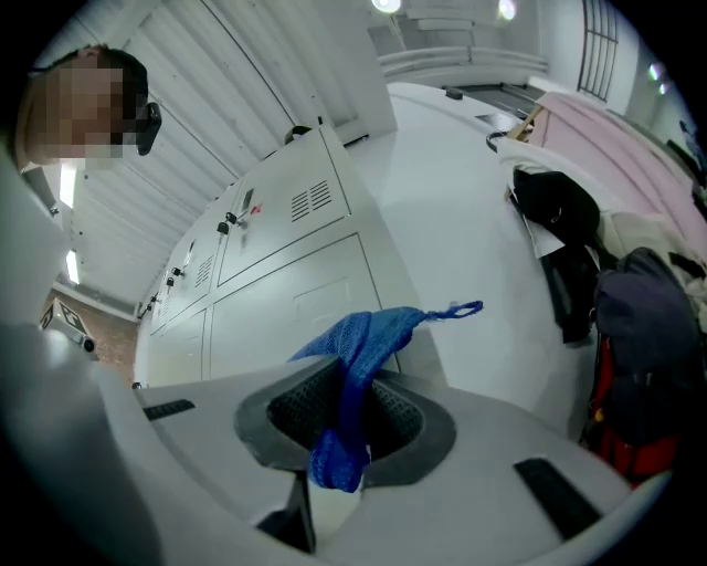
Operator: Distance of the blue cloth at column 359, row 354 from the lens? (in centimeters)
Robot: 9.2 centimeters or so.
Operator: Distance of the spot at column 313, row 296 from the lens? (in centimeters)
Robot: 16.5 centimeters or so.
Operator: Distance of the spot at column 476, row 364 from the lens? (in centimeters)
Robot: 42.8 centimeters or so.
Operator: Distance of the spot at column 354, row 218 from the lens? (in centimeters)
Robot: 18.6 centimeters or so.
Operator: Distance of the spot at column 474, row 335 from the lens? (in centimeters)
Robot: 46.3 centimeters or so.
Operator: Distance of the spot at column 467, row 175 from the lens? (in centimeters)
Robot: 67.4 centimeters or so.
